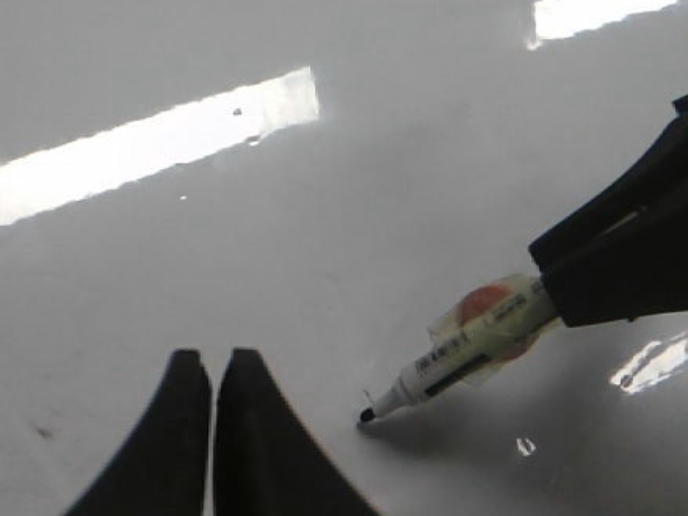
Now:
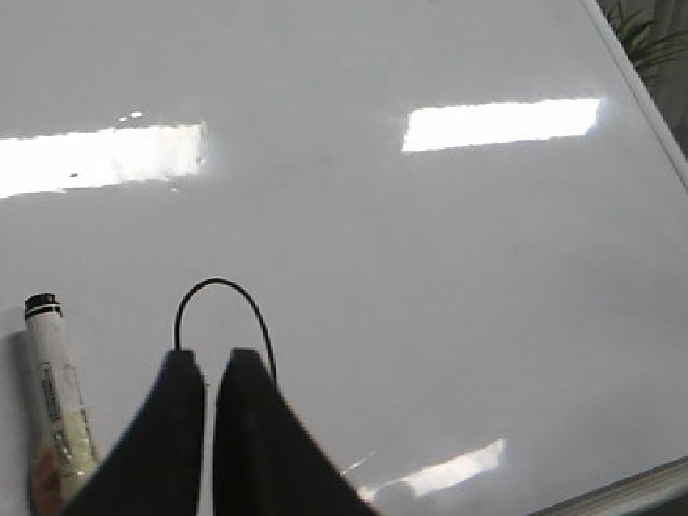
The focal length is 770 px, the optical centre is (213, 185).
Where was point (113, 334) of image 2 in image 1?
hidden
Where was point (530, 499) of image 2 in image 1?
out of view
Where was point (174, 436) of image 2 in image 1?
on the gripper
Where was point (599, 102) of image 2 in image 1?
out of view
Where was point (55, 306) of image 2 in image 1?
hidden
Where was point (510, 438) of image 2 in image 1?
out of view
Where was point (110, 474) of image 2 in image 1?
on the gripper
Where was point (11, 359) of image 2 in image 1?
hidden
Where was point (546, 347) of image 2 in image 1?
out of view
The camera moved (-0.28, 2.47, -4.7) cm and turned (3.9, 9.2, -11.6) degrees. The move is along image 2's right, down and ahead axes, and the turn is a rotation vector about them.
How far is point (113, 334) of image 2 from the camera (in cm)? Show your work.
Same point in image 1: hidden, so can't triangulate
Depth ≈ 35.6 cm
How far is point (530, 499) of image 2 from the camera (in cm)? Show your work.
Same point in image 1: out of view, so can't triangulate
Depth ≈ 42.3 cm
